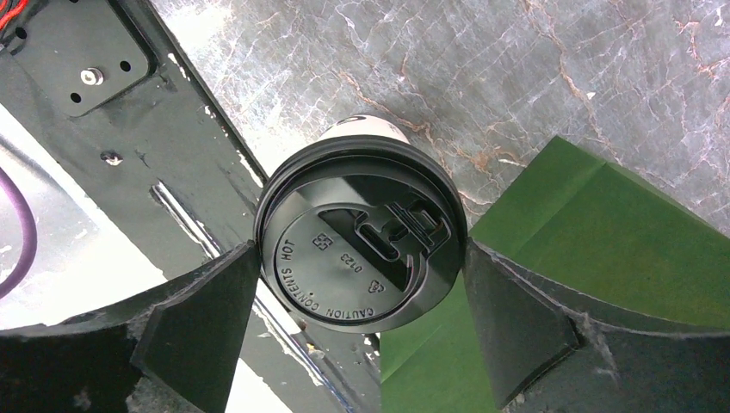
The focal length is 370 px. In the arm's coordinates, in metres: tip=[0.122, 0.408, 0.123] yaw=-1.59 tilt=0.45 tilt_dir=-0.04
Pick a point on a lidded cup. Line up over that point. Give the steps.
Lidded cup: pixel (361, 249)
Where the gripper would land: (359, 249)
Gap right in the image ≈ 0.001 m
Gap up in the image ≈ 0.005 m
Image right, in the arm's axes = (cos(yaw), sin(yaw)) = (cos(-1.59), sin(-1.59)) = (-0.019, -1.000)
Image up, in the arm's axes = (-sin(yaw), cos(yaw)) = (1.000, -0.019)
Move = gap right × image right + gap up × image up = 0.001 × (-0.019, -1.000) + 0.005 × (1.000, -0.019) = (0.005, -0.001) m
Target = tip + move = (0.122, 0.408) + (0.005, -0.001) = (0.127, 0.407) m
Distance to move = √(0.005² + (-0.001)²) = 0.005 m
Lined up before moving (within 0.02 m)? 0.005 < 0.02, so yes
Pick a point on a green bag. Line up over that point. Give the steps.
Green bag: pixel (603, 231)
Where the gripper would land: (359, 249)
Gap right in the image ≈ 0.114 m
Gap up in the image ≈ -0.004 m
Image right, in the arm's axes = (cos(yaw), sin(yaw)) = (cos(-1.59), sin(-1.59)) = (-0.019, -1.000)
Image up, in the arm's axes = (-sin(yaw), cos(yaw)) = (1.000, -0.019)
Move = gap right × image right + gap up × image up = 0.114 × (-0.019, -1.000) + (-0.004) × (1.000, -0.019) = (-0.006, -0.114) m
Target = tip + move = (0.122, 0.408) + (-0.006, -0.114) = (0.116, 0.294) m
Distance to move = √((-0.006)² + (-0.114)²) = 0.114 m
Lined up before moving (within 0.02 m)? 0.114 ≥ 0.02, so no
